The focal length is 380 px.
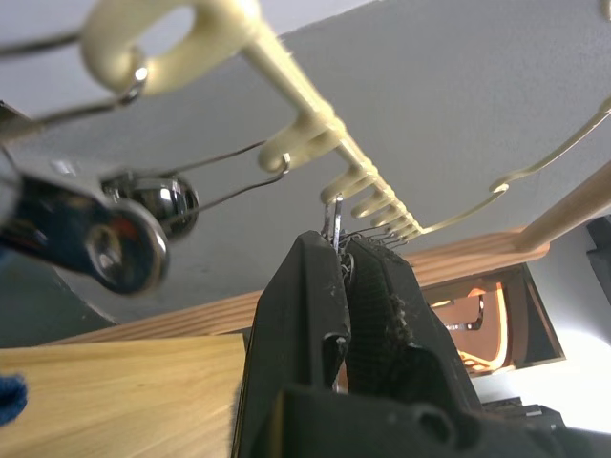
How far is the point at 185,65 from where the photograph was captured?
9.8 centimetres

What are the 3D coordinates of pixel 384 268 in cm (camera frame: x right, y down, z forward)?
(1.6, 0.8, 7.6)

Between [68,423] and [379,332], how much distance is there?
304 millimetres

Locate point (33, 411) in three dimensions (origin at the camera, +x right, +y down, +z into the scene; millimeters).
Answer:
(-188, 126, 255)

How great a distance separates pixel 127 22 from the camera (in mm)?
83

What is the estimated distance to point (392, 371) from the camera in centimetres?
6.2

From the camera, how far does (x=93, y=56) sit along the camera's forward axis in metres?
0.086

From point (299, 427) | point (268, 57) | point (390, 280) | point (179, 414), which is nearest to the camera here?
point (299, 427)

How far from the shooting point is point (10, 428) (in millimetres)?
240

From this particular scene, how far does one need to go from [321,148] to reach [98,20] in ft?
0.233

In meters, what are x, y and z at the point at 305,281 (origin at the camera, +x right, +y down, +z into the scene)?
(0.000, 0.010, 0.069)

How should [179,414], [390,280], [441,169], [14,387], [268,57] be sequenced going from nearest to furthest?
[390,280] → [268,57] → [14,387] → [179,414] → [441,169]

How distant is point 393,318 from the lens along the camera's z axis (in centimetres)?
6.5

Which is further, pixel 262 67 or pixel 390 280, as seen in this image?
pixel 262 67

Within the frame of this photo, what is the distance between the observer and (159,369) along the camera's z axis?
371 millimetres

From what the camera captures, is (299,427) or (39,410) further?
(39,410)

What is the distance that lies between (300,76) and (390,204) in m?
0.135

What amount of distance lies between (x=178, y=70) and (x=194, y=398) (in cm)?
37.8

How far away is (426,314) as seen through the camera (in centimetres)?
6.9

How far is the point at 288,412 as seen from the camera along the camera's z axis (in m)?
0.046

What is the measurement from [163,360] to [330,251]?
363mm

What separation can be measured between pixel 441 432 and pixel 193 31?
0.101 metres

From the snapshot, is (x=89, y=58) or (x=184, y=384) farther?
(x=184, y=384)
